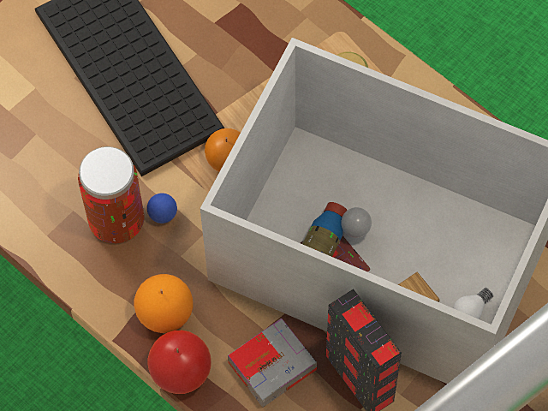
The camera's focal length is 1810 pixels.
What's the z-distance of the box at column 362, row 352 from the camera, in feet? No need to be exact.
Answer:
7 feet.
camera to the bulb at column 473, row 303 distance pls
I need it in feet. No need to be exact.
Answer:
8 feet.
What's the camera's distance to the ball at column 356, row 222, in feet? No need to be exact.
Answer:
8 feet.
Camera-to-spot at pixel column 221, row 259 range, in feet? No need to be exact.
Answer:
7 feet.
How far into the scene is the spot at pixel column 44, row 126, counting from the camera, in feet? No need to be exact.
Answer:
8 feet.
